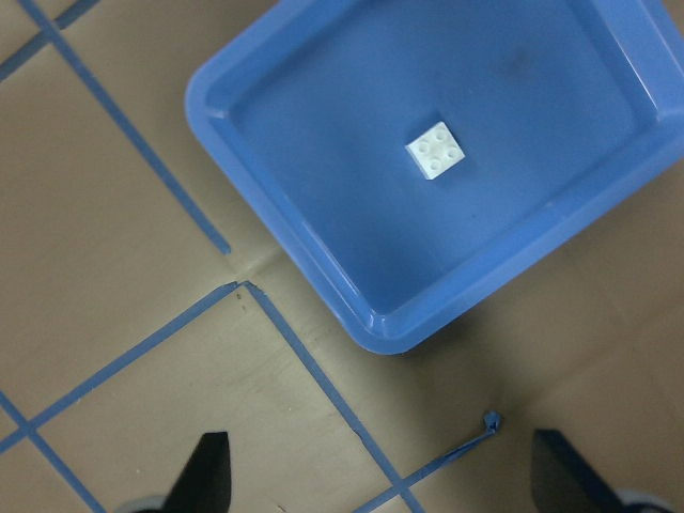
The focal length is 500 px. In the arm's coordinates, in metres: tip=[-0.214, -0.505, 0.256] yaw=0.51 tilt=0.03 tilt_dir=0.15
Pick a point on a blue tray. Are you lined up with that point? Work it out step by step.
Blue tray: at (557, 93)
Spot straight below the gripper: (353, 289)
Error right in the picture ≈ 0.167 m
Error up in the picture ≈ 0.157 m
Picture right, in the arm's axes = (cos(yaw), sin(yaw)) = (cos(0.51), sin(0.51)) = (0.873, 0.488)
Picture up, in the arm's axes = (-sin(yaw), cos(yaw)) = (-0.488, 0.873)
Move = error right × picture right + error up × picture up = 0.167 × (0.873, 0.488) + 0.157 × (-0.488, 0.873) = (0.069, 0.219) m
Goal = tip + move = (-0.214, -0.505) + (0.069, 0.219) = (-0.145, -0.286) m
Length of the move = √(0.069² + 0.219²) = 0.230 m
Lined up (within 0.02 m)? 0.230 ≥ 0.02, so no
